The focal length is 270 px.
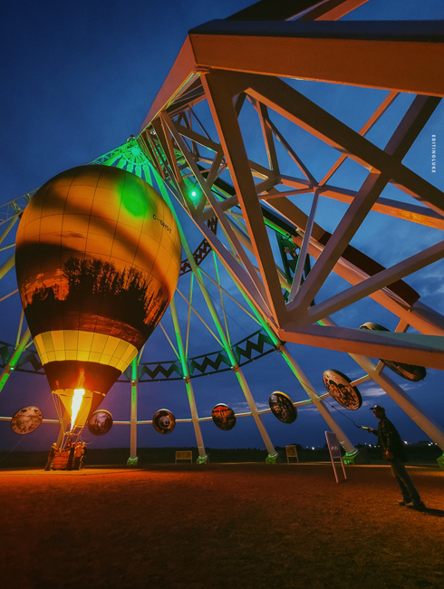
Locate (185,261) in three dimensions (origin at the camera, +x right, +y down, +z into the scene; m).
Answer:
(-2.53, -2.28, 18.50)

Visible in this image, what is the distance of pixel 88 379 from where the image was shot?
830 centimetres

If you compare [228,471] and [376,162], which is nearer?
[376,162]

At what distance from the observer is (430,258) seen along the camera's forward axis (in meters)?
3.61

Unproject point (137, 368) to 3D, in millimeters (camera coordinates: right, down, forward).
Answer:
(-6156, 5366, 19516)

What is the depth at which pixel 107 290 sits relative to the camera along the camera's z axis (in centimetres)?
832

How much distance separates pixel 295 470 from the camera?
9.50 meters

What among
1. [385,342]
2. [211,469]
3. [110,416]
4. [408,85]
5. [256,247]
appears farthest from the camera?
[110,416]

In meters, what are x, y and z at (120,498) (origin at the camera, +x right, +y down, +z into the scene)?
(-1.85, 3.70, 4.87)

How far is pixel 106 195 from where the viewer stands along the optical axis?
8656 millimetres

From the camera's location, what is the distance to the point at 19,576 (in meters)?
2.24

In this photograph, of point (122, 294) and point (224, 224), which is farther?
point (122, 294)

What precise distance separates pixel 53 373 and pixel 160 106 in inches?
343

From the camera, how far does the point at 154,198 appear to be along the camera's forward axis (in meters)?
9.95

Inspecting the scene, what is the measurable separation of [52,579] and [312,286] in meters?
4.01

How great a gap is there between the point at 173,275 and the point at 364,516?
860 cm

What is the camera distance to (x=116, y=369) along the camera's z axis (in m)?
9.07

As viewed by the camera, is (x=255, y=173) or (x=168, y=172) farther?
(x=168, y=172)

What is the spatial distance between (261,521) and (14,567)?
2826 mm

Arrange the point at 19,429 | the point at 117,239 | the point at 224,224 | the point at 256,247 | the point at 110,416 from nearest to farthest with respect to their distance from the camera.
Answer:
the point at 256,247 < the point at 224,224 < the point at 117,239 < the point at 19,429 < the point at 110,416

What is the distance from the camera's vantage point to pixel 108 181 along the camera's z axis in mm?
9008

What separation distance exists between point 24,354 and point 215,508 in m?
16.4

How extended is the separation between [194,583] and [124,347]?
744 cm
